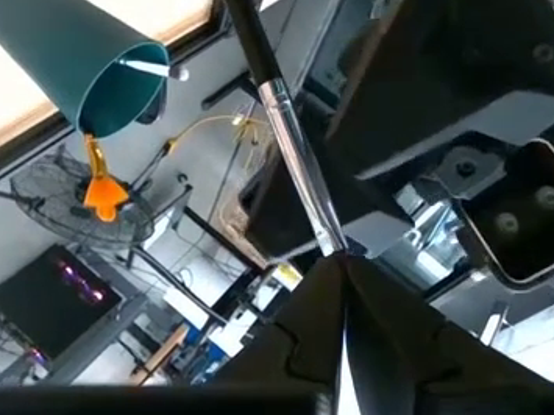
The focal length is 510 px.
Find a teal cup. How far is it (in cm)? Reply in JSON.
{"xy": [66, 41], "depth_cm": 31.0}
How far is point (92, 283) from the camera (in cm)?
274.8
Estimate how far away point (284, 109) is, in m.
0.110
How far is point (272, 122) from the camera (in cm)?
11.1
